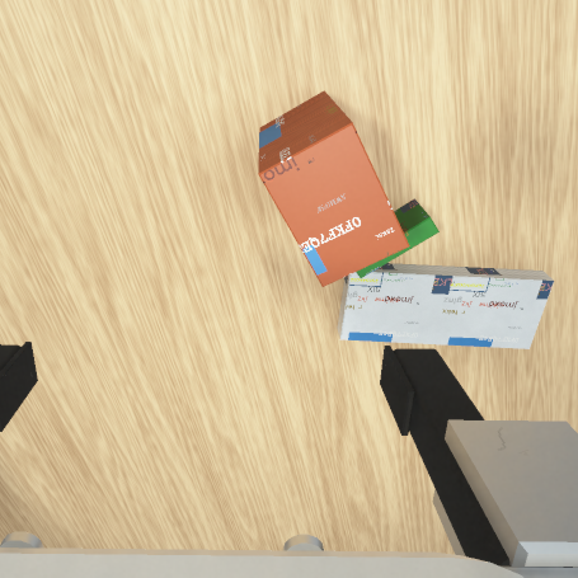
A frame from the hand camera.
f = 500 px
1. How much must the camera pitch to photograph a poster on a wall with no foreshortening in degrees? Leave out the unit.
61
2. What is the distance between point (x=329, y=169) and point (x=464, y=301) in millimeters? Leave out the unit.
203
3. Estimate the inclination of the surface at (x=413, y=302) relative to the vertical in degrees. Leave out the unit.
90
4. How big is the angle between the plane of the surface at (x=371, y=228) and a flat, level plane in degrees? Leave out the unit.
0
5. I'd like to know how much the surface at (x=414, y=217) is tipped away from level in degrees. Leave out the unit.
89
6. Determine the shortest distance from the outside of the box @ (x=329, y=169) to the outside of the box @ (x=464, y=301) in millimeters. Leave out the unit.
51
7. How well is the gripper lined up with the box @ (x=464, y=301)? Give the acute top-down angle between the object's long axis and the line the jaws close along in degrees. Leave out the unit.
2
